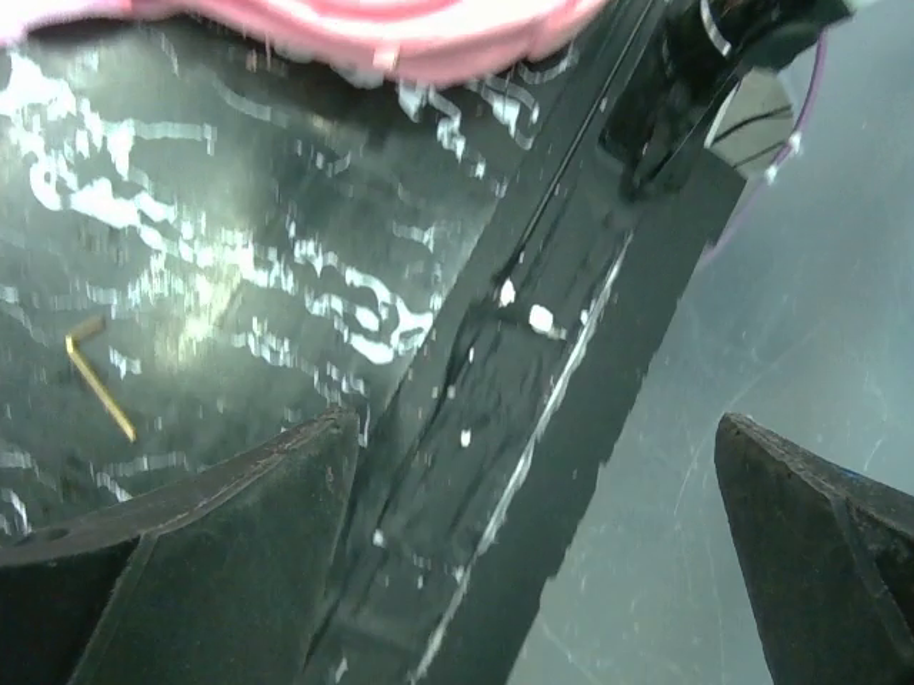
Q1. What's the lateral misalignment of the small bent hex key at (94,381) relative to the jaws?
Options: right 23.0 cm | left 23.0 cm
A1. left 23.0 cm

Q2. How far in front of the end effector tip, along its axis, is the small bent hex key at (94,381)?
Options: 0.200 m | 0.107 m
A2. 0.107 m

